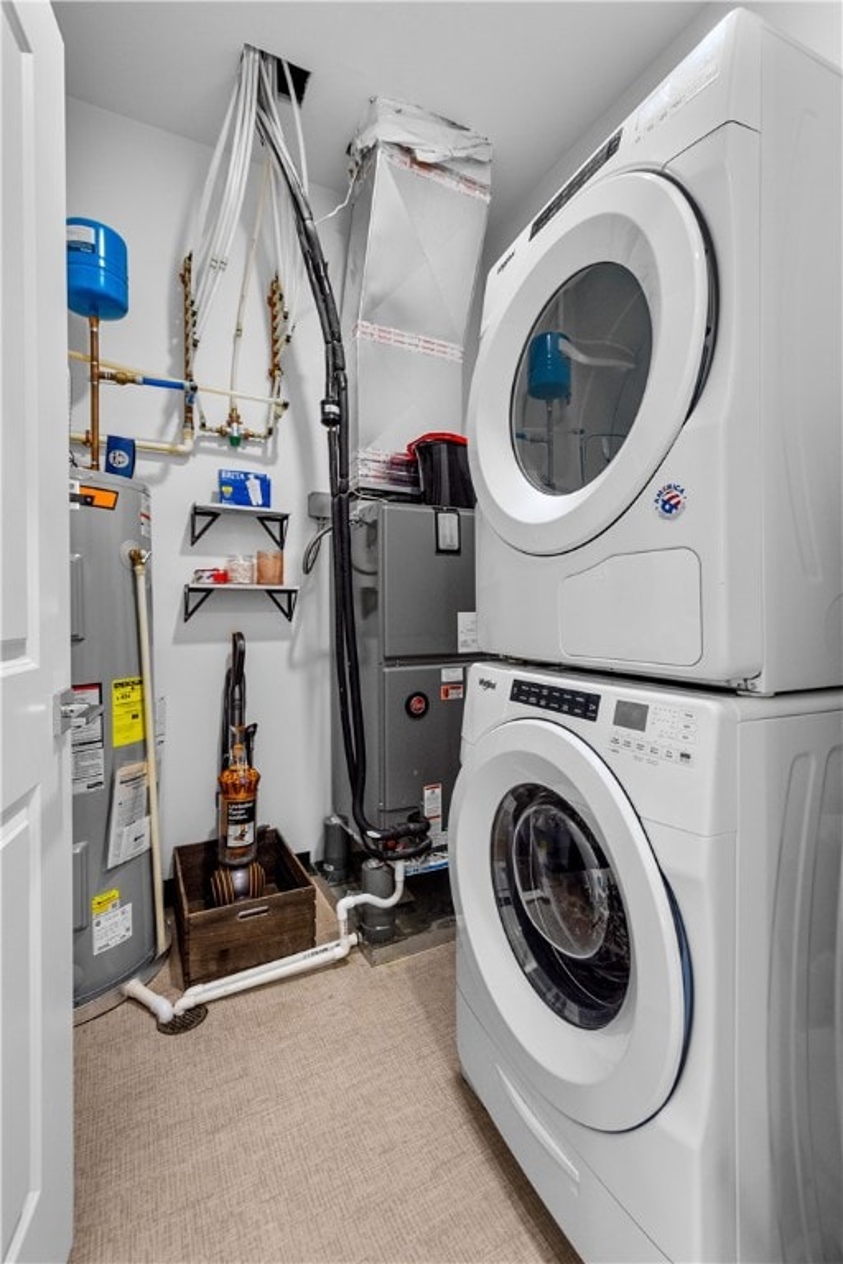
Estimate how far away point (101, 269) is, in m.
1.509
